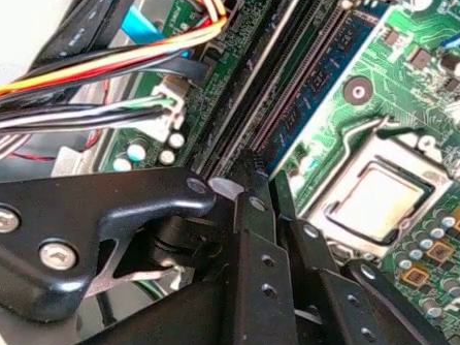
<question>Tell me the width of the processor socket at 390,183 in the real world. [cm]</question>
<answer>6.1cm</answer>
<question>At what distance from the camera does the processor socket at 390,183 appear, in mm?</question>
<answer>183mm</answer>
